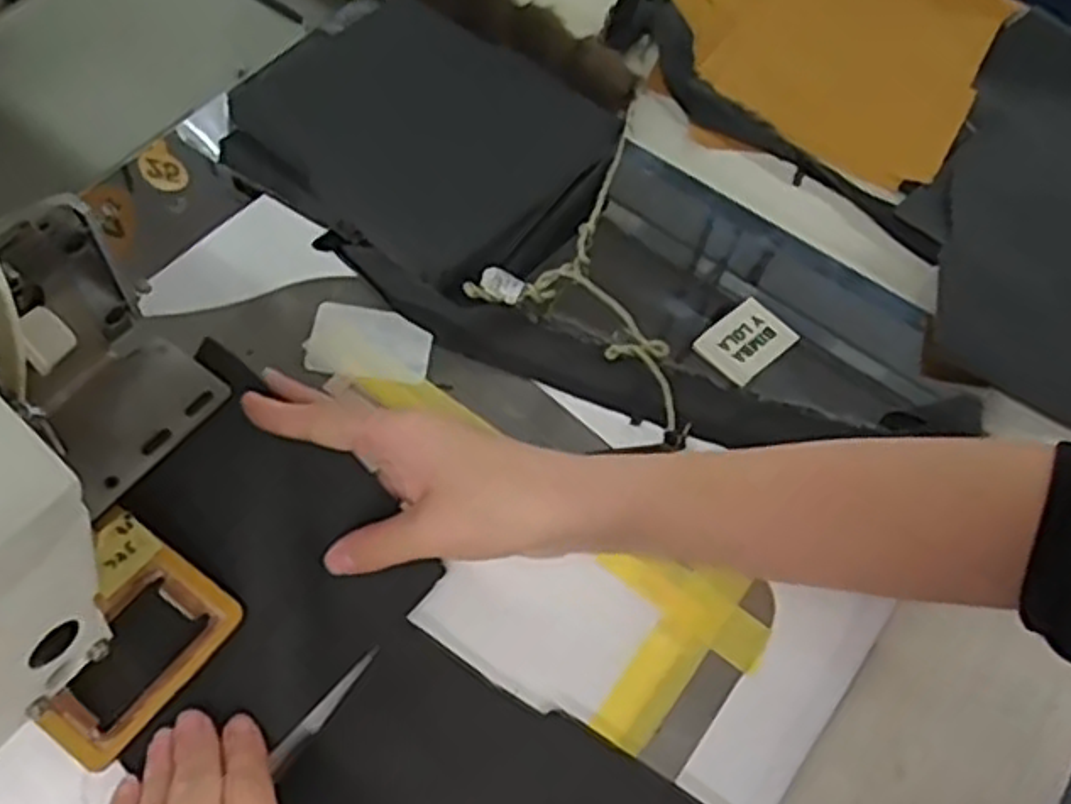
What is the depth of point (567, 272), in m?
0.513
